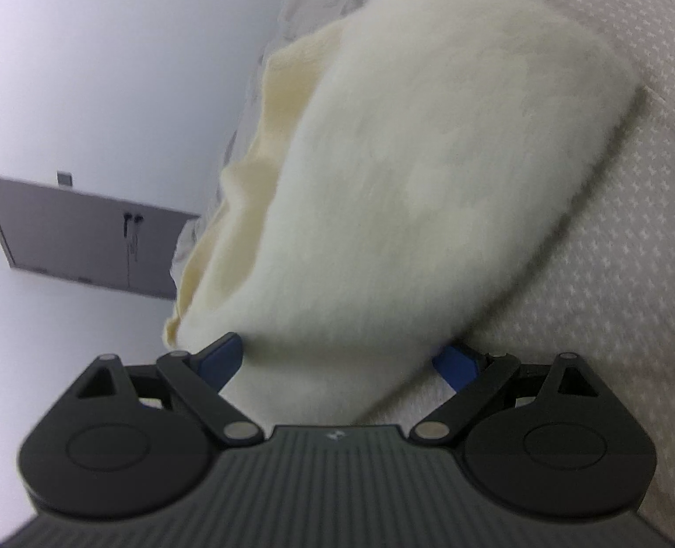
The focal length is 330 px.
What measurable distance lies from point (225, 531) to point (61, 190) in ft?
5.759

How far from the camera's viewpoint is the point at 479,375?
0.256ft

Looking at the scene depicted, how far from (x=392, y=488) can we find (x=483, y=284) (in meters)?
0.082

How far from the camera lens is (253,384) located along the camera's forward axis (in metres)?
0.139

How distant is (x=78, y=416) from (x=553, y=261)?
0.489ft

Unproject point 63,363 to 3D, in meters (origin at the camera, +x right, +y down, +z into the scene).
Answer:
(-1.790, 0.600, 1.541)

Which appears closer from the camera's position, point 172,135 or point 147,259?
point 172,135

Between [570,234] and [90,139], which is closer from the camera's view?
[570,234]

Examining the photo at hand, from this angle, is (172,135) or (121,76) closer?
(121,76)

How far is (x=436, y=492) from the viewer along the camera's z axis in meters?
0.043

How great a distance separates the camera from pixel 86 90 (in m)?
0.786

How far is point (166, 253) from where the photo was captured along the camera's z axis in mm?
1706

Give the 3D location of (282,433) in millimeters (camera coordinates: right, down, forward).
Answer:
(-11, 31, 58)

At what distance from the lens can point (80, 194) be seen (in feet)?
3.873

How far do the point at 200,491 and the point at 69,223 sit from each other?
6.325 feet

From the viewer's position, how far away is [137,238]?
1.553m

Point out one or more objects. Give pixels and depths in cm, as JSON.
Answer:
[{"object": "grey cabinet door", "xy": [82, 242], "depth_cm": 145.8}]

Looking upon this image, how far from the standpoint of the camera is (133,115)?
946mm
